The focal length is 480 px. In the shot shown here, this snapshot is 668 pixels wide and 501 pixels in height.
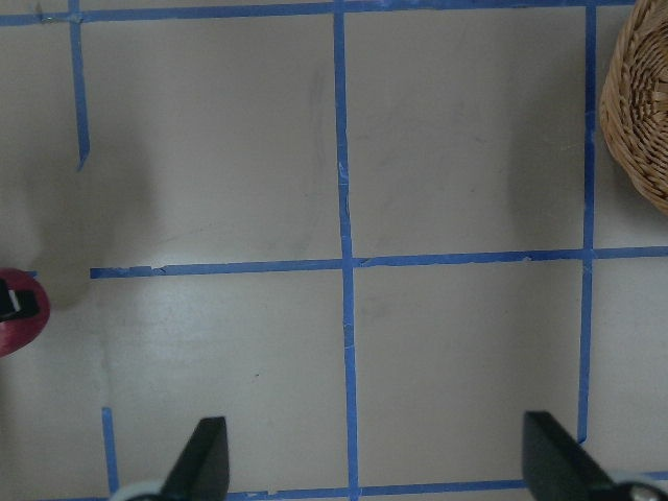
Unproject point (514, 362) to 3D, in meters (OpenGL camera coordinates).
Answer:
(0.175, -0.116, -0.485)

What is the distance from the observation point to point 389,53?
0.448 meters

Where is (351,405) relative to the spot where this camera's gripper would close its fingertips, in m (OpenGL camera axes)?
(0.000, -0.100, -0.327)

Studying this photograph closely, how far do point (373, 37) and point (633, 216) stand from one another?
12.01 inches

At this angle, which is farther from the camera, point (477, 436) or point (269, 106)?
point (477, 436)

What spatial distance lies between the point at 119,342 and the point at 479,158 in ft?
1.292

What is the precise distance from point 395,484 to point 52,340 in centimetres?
37.3

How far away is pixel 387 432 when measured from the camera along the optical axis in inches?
19.33

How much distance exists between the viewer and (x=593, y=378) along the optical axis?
0.489 meters

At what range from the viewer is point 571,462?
0.381ft

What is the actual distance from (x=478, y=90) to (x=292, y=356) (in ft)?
1.026

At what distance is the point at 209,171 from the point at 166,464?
0.984 ft

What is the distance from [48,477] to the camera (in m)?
0.489

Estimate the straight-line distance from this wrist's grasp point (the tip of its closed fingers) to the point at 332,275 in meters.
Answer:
0.314

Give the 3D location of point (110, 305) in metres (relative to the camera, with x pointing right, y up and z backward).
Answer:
(-0.224, -0.057, -0.470)

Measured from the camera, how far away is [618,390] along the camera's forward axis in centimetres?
49.1

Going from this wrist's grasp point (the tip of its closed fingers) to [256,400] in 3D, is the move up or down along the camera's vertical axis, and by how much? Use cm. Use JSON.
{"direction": "down", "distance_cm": 9.4}

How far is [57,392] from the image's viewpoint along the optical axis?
479 millimetres

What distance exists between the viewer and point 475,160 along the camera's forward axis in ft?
1.512

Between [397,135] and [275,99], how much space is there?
0.391ft

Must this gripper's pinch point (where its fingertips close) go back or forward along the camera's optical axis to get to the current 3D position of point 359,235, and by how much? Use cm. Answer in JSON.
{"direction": "forward", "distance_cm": 30.7}

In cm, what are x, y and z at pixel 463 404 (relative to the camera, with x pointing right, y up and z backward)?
(12.5, -16.0, -48.9)

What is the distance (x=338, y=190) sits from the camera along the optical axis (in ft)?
1.514
